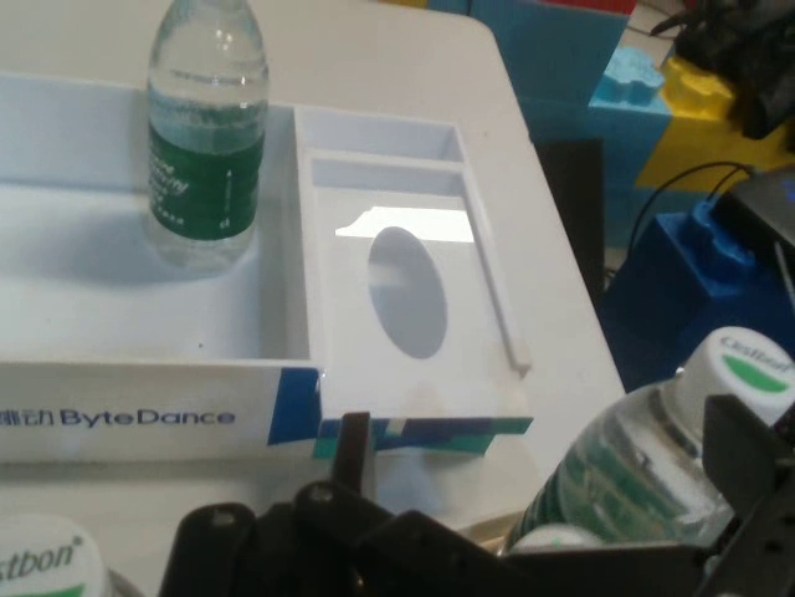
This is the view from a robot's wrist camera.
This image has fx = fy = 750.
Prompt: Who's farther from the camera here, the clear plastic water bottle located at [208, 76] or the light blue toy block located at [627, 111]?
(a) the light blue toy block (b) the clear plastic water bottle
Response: (a) the light blue toy block

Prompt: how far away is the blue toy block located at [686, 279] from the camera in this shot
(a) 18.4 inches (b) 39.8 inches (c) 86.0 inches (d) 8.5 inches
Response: (b) 39.8 inches

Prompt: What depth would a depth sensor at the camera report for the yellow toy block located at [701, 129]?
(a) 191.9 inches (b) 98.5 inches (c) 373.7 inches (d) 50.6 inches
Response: (d) 50.6 inches

